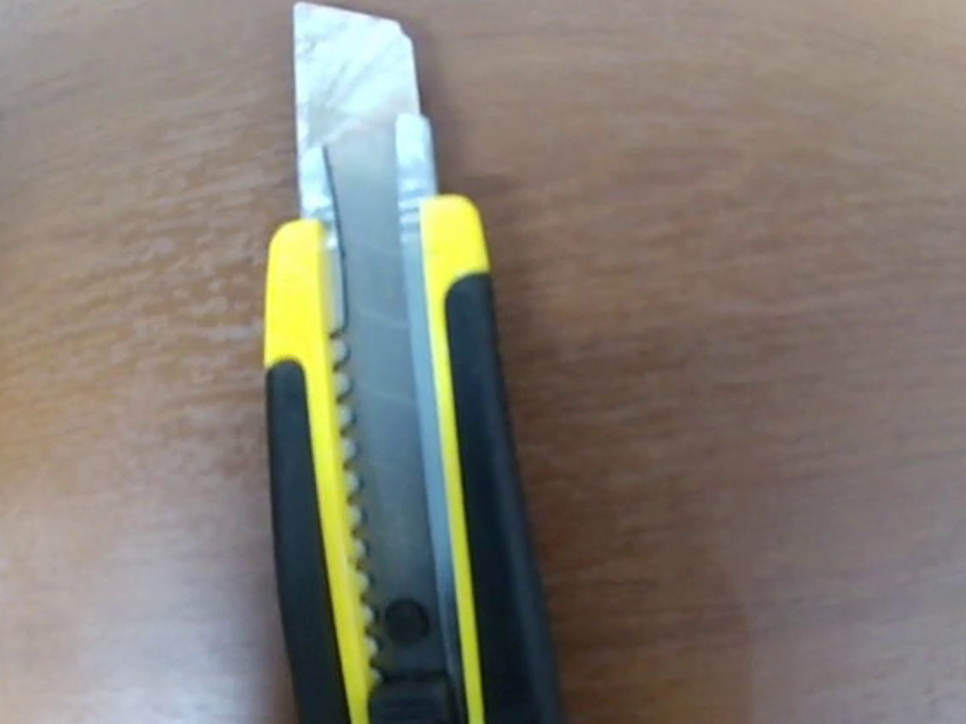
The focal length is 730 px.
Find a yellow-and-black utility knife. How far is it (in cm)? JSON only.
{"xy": [412, 595], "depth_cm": 8.6}
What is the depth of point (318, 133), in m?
0.09
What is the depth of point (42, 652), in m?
0.10
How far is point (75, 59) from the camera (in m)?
0.10
